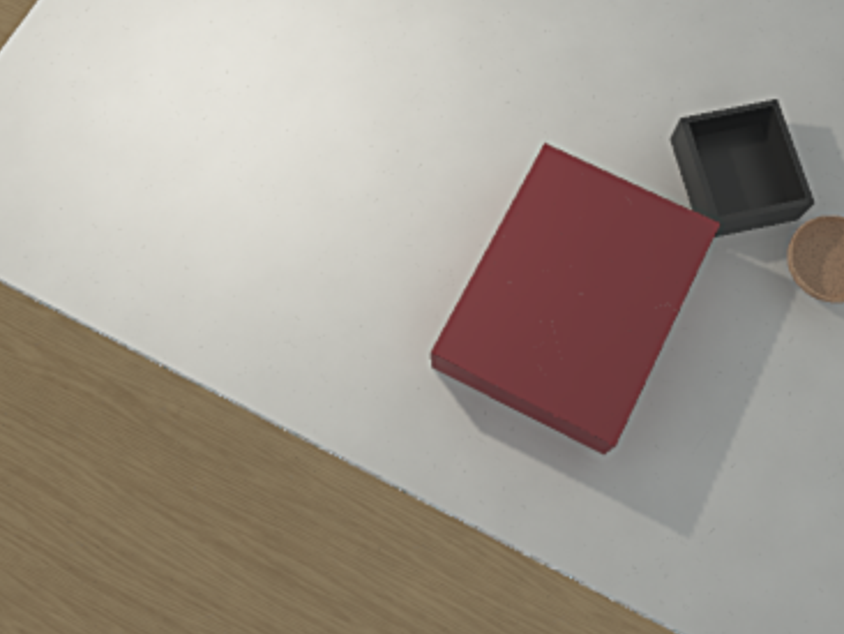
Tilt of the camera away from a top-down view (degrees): 17 degrees
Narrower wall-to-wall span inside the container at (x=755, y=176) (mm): 94 mm
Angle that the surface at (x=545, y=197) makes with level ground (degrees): 0 degrees
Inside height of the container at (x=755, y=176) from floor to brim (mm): 37 mm
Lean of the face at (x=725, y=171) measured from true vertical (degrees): 90 degrees
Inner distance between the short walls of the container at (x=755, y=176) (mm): 110 mm
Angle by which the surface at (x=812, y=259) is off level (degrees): 0 degrees
